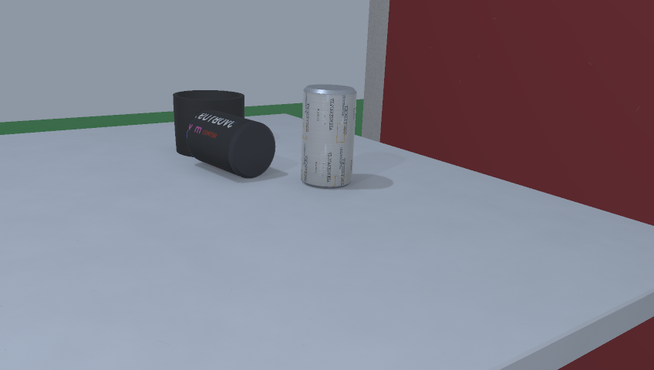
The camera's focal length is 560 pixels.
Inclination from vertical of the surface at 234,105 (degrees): 0
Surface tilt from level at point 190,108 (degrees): 89
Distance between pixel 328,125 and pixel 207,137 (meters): 0.17
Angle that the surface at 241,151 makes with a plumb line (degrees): 0
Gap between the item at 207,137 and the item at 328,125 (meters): 0.04
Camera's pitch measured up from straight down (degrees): 73
